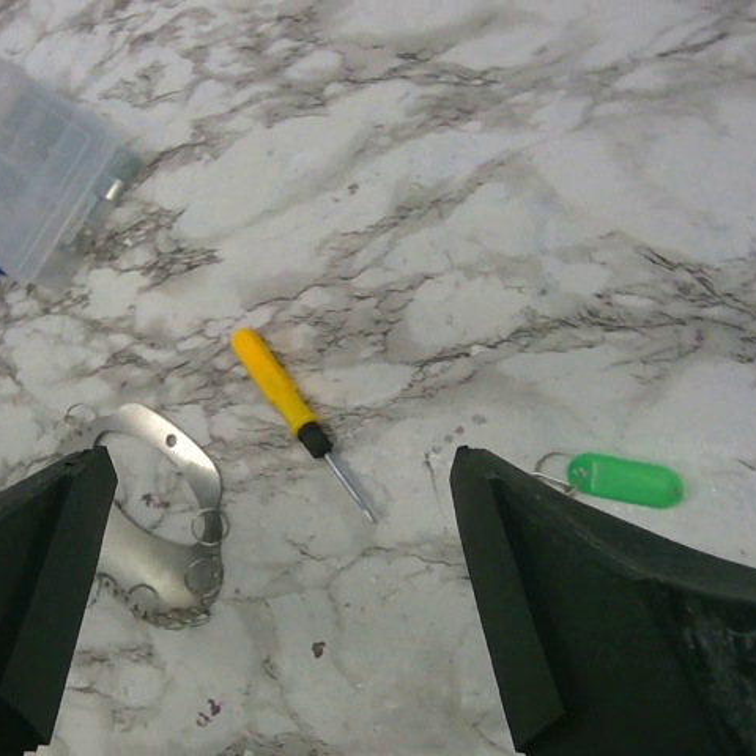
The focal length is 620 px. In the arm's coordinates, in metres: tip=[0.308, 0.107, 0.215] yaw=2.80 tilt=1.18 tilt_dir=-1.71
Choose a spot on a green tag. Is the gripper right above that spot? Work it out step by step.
Green tag: at (624, 481)
Going straight down, the gripper lands at: (468, 507)
Error right in the image: about 0.074 m
Error up in the image: about 0.008 m
Image right, in the arm's axes = (cos(yaw), sin(yaw)) = (cos(2.80), sin(2.80)) = (-0.942, 0.335)
Image up, in the arm's axes = (-sin(yaw), cos(yaw)) = (-0.335, -0.942)
Move = error right * image right + error up * image up = 0.074 * (-0.942, 0.335) + 0.008 * (-0.335, -0.942) = (-0.072, 0.017) m
Goal = tip + move = (0.308, 0.107) + (-0.072, 0.017) = (0.236, 0.124) m
Length of the move = sqrt((-0.072)^2 + 0.017^2) = 0.074 m
Lined up (within 0.02 m)? 0.074 >= 0.02, so no
